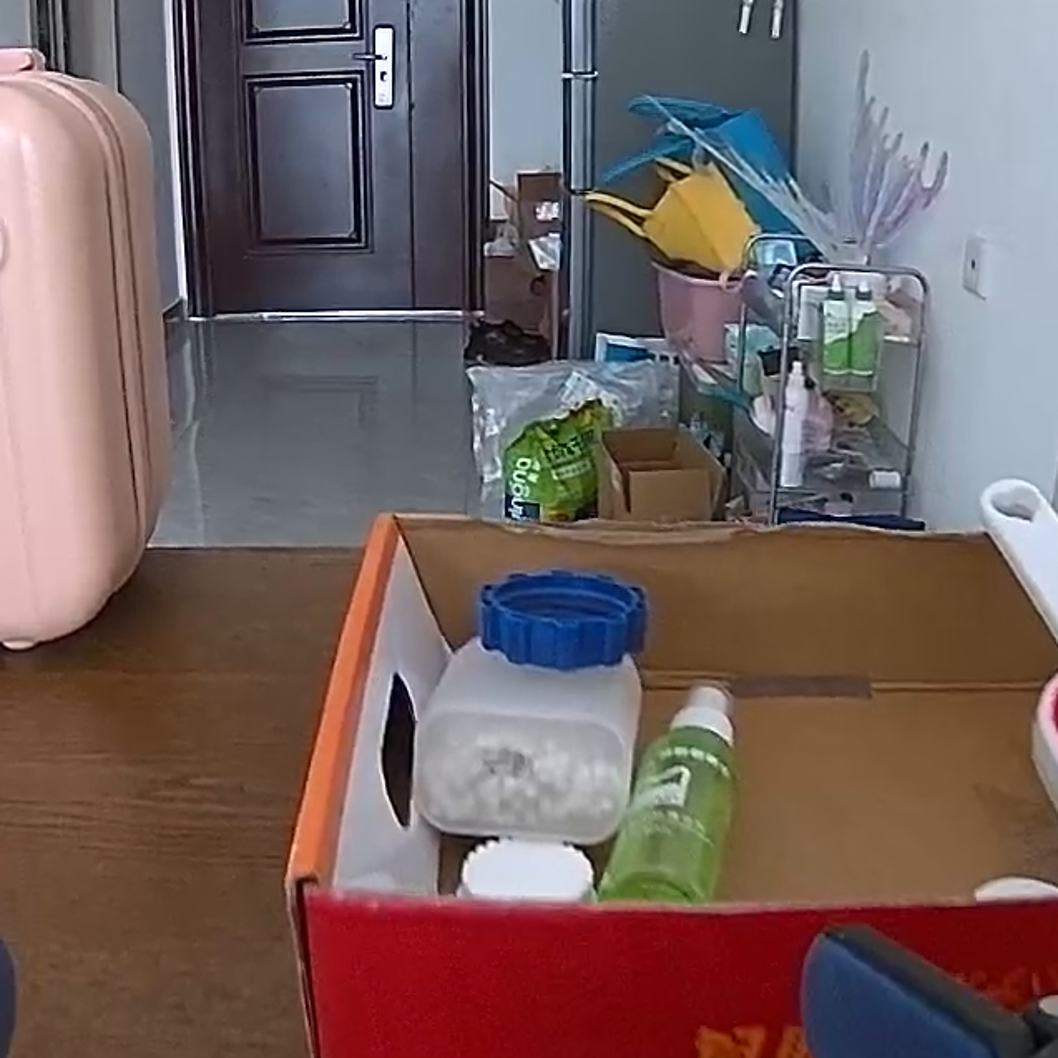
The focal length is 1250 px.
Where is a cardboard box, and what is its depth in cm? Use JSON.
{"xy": [663, 474], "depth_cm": 223.0}
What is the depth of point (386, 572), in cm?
41.5
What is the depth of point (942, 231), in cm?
184.7
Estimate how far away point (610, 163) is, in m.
2.79
